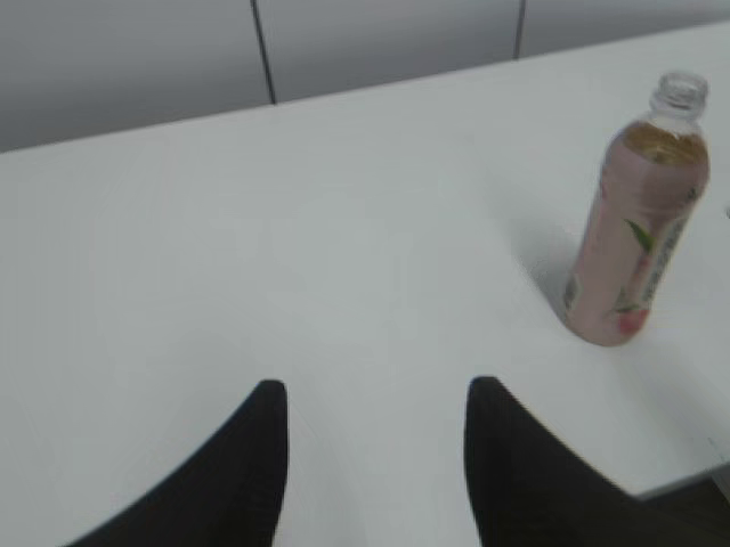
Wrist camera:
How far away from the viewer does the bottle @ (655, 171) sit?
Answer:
roughly 33.2cm
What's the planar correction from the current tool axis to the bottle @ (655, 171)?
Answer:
right: 16.6cm, up: 0.3cm
